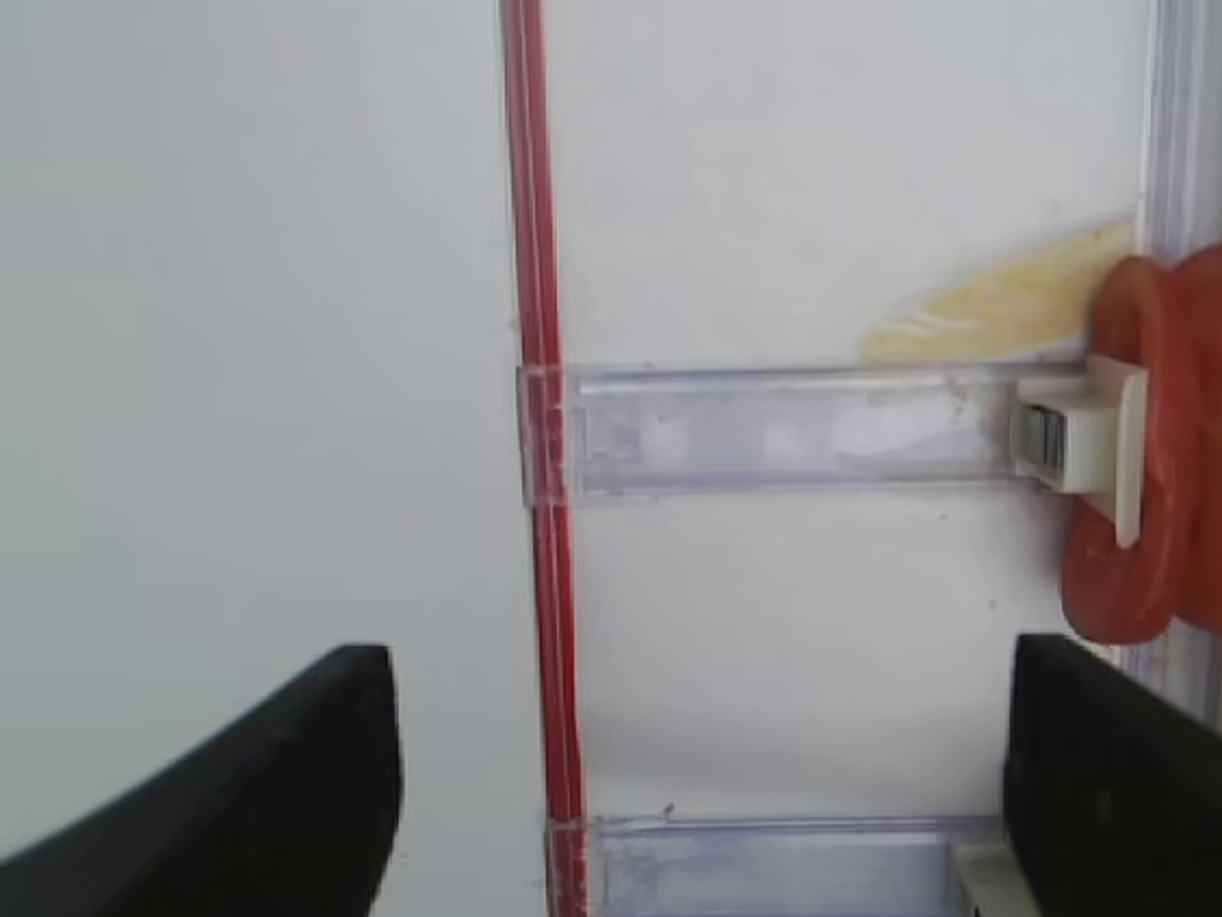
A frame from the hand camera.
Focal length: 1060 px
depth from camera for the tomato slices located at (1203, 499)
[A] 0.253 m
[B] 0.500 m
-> A
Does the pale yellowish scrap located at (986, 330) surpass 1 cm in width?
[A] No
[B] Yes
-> B
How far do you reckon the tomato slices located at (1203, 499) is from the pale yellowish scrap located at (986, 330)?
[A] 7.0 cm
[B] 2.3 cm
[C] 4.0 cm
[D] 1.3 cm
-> A
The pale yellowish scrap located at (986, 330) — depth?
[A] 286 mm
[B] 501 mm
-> A
